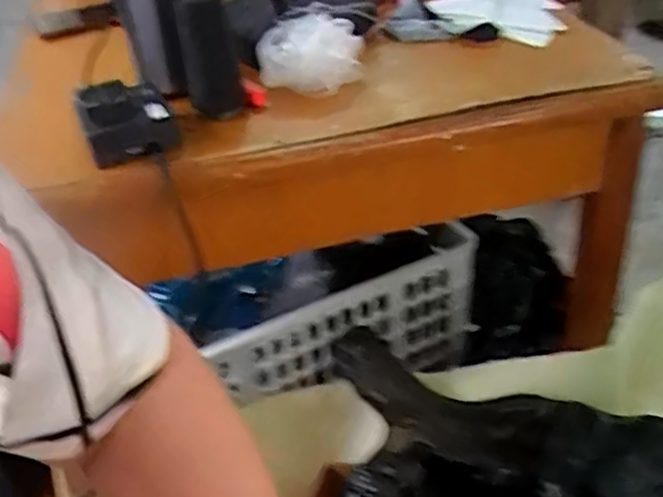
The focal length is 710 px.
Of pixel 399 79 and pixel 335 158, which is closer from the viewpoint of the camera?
pixel 335 158

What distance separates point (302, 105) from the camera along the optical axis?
2.118ft

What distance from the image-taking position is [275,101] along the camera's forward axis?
2.179ft

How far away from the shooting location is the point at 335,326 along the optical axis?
3.068 ft

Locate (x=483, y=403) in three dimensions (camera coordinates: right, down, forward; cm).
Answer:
(18.5, 18.9, 84.8)

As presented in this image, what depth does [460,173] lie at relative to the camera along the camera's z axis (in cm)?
63.9

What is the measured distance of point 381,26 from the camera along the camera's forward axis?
0.782m

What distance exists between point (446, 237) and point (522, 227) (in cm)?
24.4

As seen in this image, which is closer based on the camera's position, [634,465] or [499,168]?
[499,168]

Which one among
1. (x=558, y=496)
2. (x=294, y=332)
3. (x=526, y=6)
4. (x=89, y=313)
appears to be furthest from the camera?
(x=294, y=332)

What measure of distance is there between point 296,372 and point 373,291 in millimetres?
150

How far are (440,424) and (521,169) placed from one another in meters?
0.357

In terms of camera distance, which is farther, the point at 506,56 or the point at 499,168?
the point at 506,56

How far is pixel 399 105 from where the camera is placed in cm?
79.1

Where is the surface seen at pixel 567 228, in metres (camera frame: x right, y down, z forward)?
(0.414, -0.036, 1.215)

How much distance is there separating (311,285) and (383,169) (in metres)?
0.375

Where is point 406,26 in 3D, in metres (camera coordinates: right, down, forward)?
(0.085, -0.250, 0.792)

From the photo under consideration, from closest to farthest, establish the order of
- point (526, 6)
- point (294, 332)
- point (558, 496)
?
1. point (558, 496)
2. point (526, 6)
3. point (294, 332)

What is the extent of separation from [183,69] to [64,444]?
15.43 inches

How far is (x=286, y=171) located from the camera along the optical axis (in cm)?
59.7

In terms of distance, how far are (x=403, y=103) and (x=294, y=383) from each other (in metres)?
0.404

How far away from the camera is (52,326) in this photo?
0.302 meters

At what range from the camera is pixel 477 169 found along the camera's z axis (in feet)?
2.082
